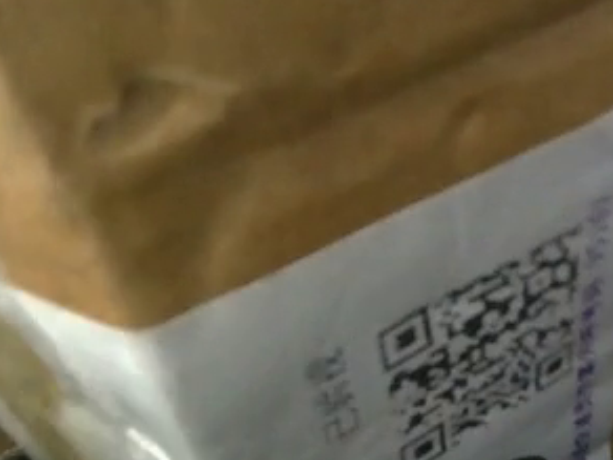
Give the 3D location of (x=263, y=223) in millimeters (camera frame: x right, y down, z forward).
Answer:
(-2, 0, 50)

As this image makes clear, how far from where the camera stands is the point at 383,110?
5.0cm

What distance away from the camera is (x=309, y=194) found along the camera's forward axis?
0.05m

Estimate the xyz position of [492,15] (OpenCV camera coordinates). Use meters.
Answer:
(0.011, -0.013, 0.049)

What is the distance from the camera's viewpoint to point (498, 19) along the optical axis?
49mm

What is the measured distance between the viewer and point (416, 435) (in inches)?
2.52

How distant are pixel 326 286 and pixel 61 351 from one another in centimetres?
1.9

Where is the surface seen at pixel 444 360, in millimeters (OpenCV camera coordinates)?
(10, 10, 61)

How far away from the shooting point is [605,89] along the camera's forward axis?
54 millimetres

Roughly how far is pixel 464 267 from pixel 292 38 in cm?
2.1

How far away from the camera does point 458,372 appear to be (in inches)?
2.46

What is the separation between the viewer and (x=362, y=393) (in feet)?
0.20

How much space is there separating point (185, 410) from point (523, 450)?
3.2 cm

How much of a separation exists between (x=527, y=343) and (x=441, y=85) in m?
0.02

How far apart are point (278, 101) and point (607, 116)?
24 mm

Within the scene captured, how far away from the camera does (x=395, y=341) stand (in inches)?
2.29

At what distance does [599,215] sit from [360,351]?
21 mm

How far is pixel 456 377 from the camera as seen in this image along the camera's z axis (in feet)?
0.20
